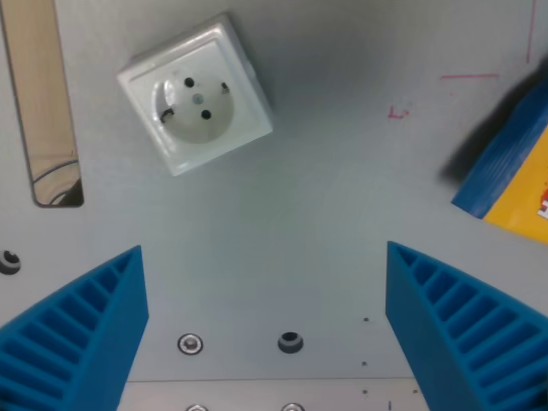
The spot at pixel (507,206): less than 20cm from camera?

no

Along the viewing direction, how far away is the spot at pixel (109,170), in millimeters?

377mm

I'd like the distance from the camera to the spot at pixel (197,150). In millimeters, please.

322mm

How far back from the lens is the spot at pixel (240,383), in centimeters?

43.6cm

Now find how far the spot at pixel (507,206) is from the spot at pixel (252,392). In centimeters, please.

21.8cm

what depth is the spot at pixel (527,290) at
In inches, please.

16.3in

